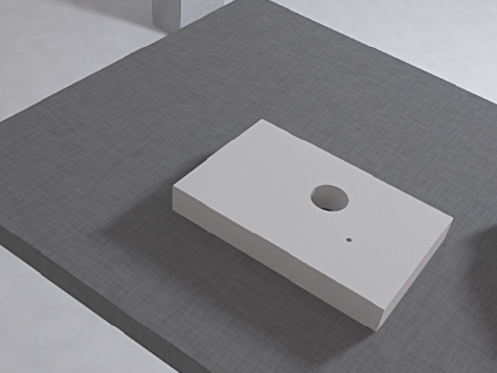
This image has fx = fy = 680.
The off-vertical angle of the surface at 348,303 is 0 degrees.
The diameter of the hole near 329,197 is 4 centimetres.
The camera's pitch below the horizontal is 42 degrees.
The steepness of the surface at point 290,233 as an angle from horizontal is 0 degrees.
